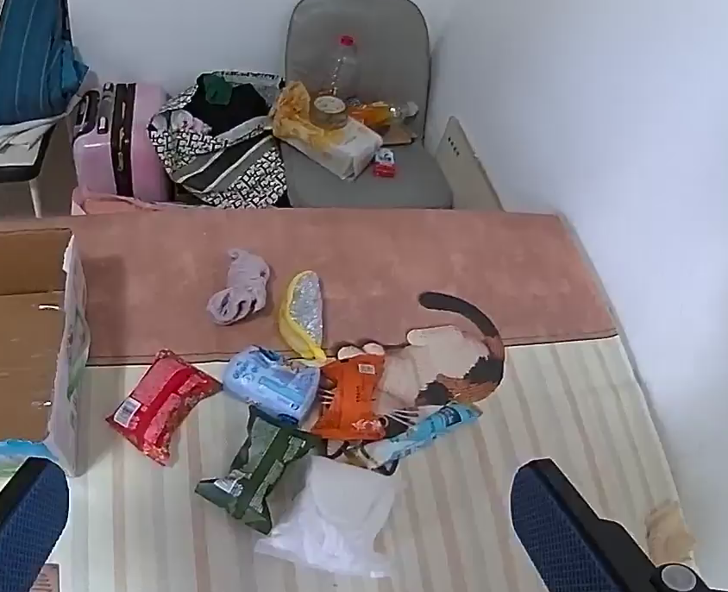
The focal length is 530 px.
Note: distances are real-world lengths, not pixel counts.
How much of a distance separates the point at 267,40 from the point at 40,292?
100.0 centimetres

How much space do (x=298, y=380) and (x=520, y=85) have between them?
2.670 ft

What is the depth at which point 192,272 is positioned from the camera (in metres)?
0.668

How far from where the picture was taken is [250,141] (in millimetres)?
1299

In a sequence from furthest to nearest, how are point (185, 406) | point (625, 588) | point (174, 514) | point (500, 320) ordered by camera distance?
point (500, 320)
point (185, 406)
point (174, 514)
point (625, 588)

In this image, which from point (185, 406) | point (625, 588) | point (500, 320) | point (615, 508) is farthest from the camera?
point (500, 320)

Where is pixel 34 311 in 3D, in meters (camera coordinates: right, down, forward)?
(-0.405, 0.018, 0.569)

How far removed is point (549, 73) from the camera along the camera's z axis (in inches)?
36.95

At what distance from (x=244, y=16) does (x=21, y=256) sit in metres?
0.979

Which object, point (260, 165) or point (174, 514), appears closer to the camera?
point (174, 514)

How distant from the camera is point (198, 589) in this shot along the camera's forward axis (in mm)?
453

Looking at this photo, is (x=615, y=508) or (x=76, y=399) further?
(x=615, y=508)

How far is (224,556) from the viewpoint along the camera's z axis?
48.1 cm

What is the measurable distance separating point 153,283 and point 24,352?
18.9 centimetres

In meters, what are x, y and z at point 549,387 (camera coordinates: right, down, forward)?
(0.259, 0.124, 0.699)

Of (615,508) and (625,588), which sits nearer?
(625,588)

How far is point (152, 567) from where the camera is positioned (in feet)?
1.484

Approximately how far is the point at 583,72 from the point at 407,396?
65.3 cm

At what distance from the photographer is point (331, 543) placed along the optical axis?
47.2 cm

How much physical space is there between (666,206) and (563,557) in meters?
0.747

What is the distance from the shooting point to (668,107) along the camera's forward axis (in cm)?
65.9

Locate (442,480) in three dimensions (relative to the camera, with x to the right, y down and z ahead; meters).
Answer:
(0.095, 0.211, 0.588)

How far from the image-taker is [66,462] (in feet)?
1.465
